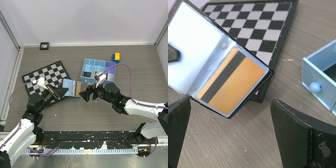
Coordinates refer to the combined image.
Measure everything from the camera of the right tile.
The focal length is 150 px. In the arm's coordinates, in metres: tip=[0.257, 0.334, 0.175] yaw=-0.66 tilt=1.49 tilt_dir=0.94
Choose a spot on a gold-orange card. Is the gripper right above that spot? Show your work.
Gold-orange card: pixel (234, 86)
Where the gripper would land: (258, 141)
Gap right in the picture ≈ -0.007 m
Gap up in the picture ≈ 0.044 m
Picture right, in the arm's axes = (cos(yaw), sin(yaw)) = (cos(-0.66), sin(-0.66)) = (0.790, -0.613)
Picture up, in the arm's axes = (-sin(yaw), cos(yaw)) = (0.613, 0.790)
Move = gap right · picture right + gap up · picture up = -0.007 · (0.790, -0.613) + 0.044 · (0.613, 0.790) = (0.021, 0.039) m
Target = tip + move = (0.257, 0.334) + (0.021, 0.039) = (0.278, 0.373) m
Length of the move = √(0.021² + 0.039²) = 0.044 m
Lined up (within 0.02 m)? 0.044 ≥ 0.02, so no
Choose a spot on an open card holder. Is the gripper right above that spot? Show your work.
Open card holder: pixel (189, 49)
Where the gripper would land: (258, 141)
Gap right in the picture ≈ -0.046 m
Gap up in the picture ≈ 0.068 m
Picture right, in the arm's axes = (cos(yaw), sin(yaw)) = (cos(-0.66), sin(-0.66)) = (0.790, -0.613)
Picture up, in the arm's axes = (-sin(yaw), cos(yaw)) = (0.613, 0.790)
Move = gap right · picture right + gap up · picture up = -0.046 · (0.790, -0.613) + 0.068 · (0.613, 0.790) = (0.005, 0.082) m
Target = tip + move = (0.257, 0.334) + (0.005, 0.082) = (0.262, 0.416) m
Length of the move = √(0.005² + 0.082²) = 0.082 m
Lined up (within 0.02 m)? 0.082 ≥ 0.02, so no
